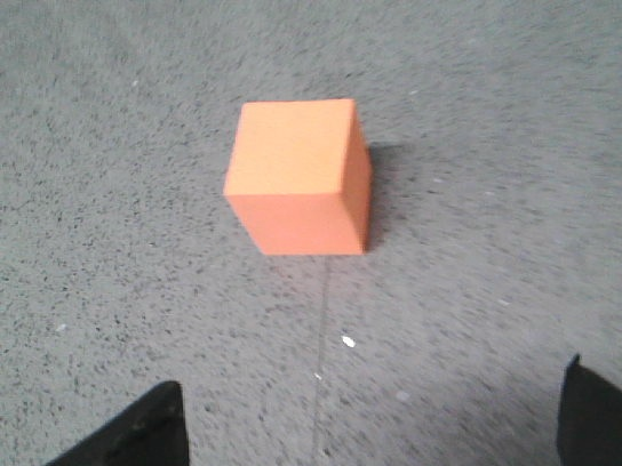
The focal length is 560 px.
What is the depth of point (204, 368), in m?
0.302
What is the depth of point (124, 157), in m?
0.385
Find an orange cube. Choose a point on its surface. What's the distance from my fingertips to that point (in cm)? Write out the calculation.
Where the fingertips would meet: at (376, 415), depth ≈ 11.7 cm
Orange cube: at (298, 178), depth ≈ 27.7 cm
Forward = object depth − fingertip depth = 27.7 − 11.7 = 16.0 cm
Right of the fingertips ≈ -3.4 cm
Down from the fingertips ≈ -7.2 cm
Total distance = √(forward² + right² + down²) = √(16.0² + (-3.4)² + (-7.2)²) = 17.9 cm
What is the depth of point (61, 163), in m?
0.391
